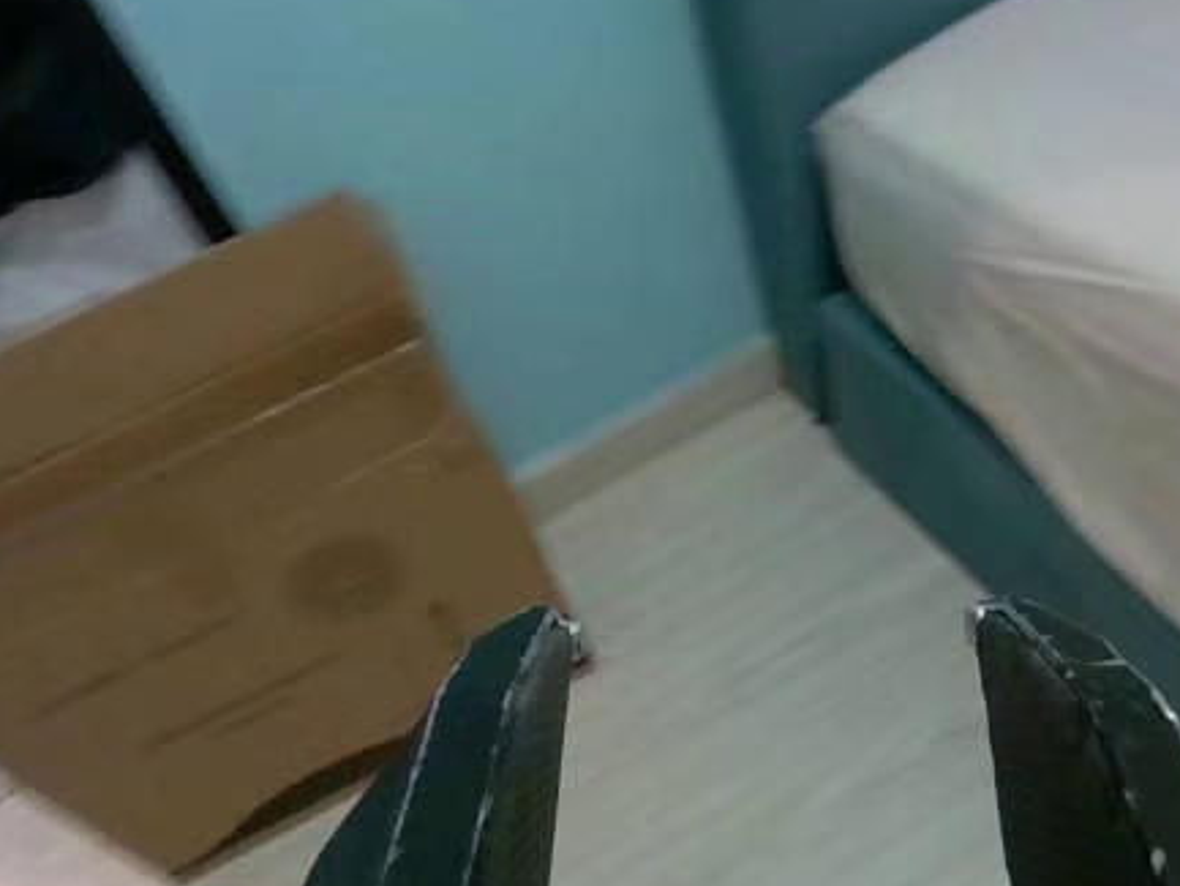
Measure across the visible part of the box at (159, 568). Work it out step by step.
Actual size ~ 46.8 cm
Opposite edges: (41, 330), (283, 815)
Size in pixels = sqrt((283 - 41)**2 + (815 - 330)**2) = 542 px
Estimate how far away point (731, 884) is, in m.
0.909
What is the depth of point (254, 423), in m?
0.745
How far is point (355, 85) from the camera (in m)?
0.834
